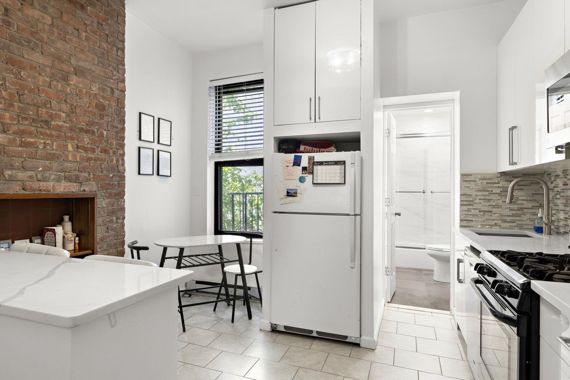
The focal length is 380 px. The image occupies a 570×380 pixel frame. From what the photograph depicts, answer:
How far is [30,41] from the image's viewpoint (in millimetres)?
2232

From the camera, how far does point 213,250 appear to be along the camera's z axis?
165 inches

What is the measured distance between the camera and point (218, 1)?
127 inches

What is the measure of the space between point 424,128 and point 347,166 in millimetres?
3316

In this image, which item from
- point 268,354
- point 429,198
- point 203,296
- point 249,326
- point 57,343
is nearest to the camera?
point 57,343

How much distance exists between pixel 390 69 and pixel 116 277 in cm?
324

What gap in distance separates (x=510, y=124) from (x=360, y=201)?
3.82 feet

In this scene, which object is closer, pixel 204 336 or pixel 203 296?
pixel 204 336

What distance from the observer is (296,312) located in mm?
3149

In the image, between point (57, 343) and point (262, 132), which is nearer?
point (57, 343)

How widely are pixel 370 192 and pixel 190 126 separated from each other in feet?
7.62

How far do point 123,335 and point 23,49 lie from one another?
2079 mm

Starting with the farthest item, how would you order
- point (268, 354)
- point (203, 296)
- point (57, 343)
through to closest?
1. point (203, 296)
2. point (268, 354)
3. point (57, 343)

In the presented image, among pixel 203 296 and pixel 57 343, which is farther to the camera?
pixel 203 296

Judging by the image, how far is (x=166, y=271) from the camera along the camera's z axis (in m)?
1.35

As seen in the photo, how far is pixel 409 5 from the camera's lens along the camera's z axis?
3.45 metres

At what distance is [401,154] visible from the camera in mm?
5981

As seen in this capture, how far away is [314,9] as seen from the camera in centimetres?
320

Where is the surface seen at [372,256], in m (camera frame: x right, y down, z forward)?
(0.65, 0.52, 3.02)

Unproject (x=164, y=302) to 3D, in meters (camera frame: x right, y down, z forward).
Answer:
(-0.42, 0.39, 1.26)

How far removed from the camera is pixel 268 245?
325cm

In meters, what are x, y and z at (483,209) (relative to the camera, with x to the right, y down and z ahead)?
(1.71, 0.17, 3.55)

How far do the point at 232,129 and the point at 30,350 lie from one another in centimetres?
359
